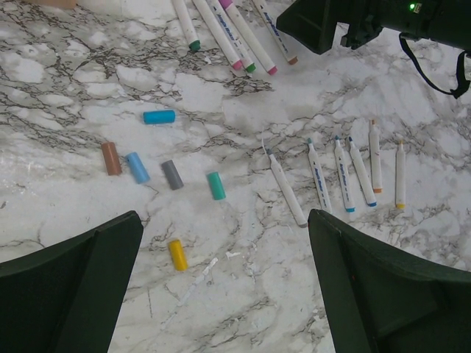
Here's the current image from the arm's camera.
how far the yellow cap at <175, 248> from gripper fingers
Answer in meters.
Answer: 0.17
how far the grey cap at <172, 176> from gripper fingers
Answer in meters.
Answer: 0.16
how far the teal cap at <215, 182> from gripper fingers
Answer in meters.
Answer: 0.17
